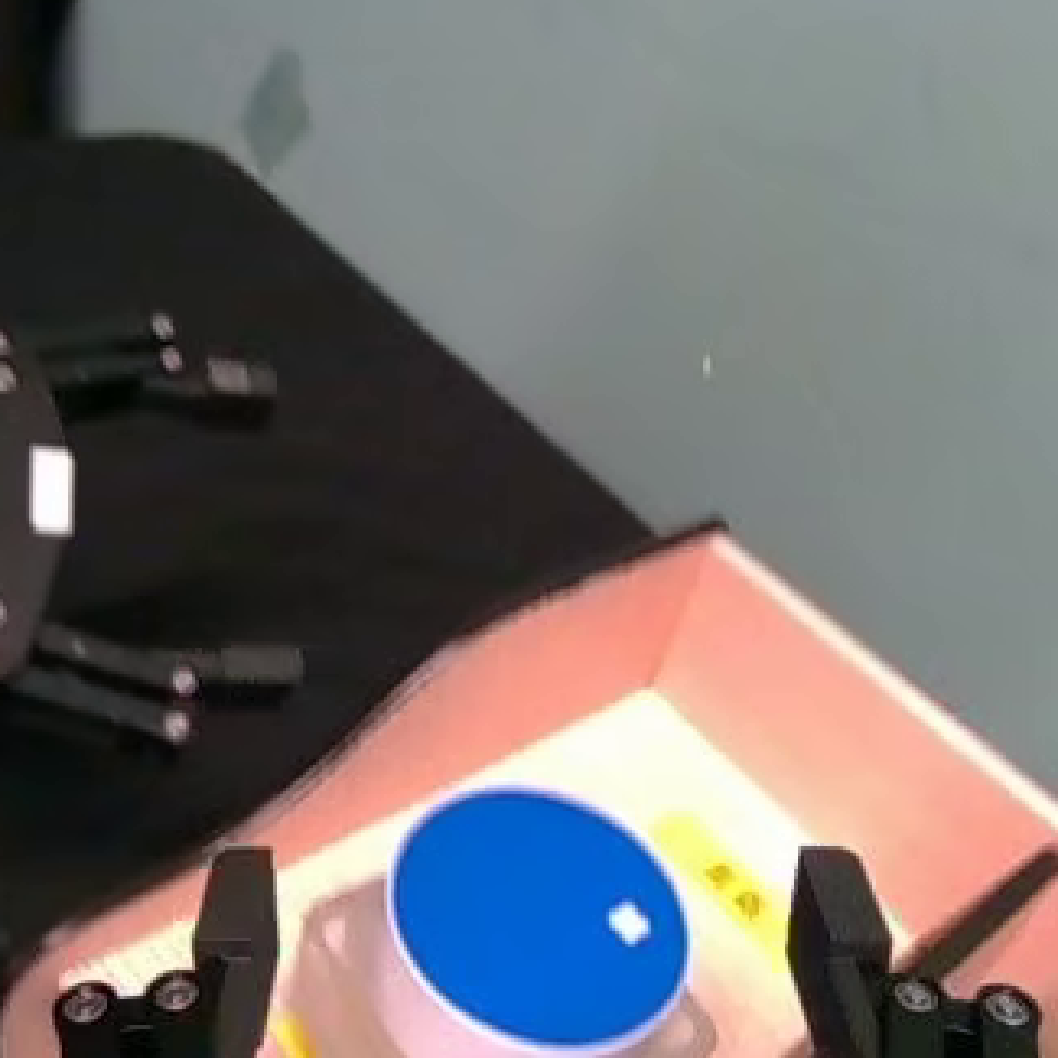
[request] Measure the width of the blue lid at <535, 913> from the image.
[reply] Around 5.1 cm.
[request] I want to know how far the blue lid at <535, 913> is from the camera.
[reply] Around 21.7 cm.
